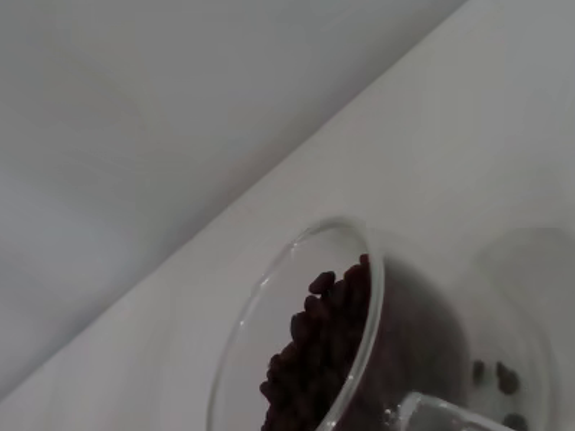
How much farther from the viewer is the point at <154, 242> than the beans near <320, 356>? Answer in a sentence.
Relative to the beans near <320, 356>, the point at <154, 242> is further back by 364 millimeters.
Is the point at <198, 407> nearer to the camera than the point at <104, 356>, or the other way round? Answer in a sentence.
For the point at <104, 356> versus the point at <198, 407>, closer to the camera is the point at <198, 407>.
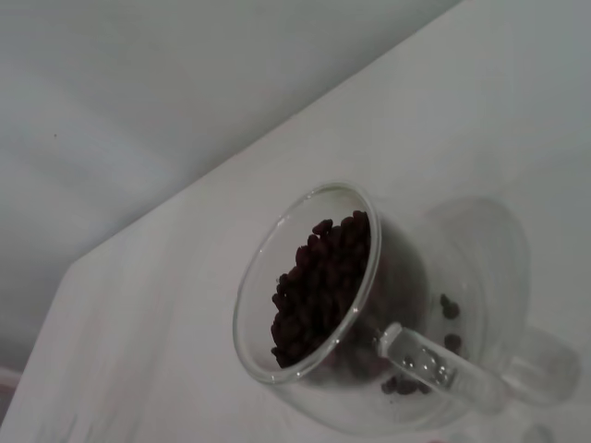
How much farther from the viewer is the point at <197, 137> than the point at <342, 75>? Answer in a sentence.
Relative to the point at <342, 75>, the point at <197, 137> is further back by 95 millimeters.
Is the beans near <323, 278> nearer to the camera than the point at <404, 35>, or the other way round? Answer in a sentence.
For the point at <404, 35> versus the beans near <323, 278>, closer to the camera is the beans near <323, 278>.
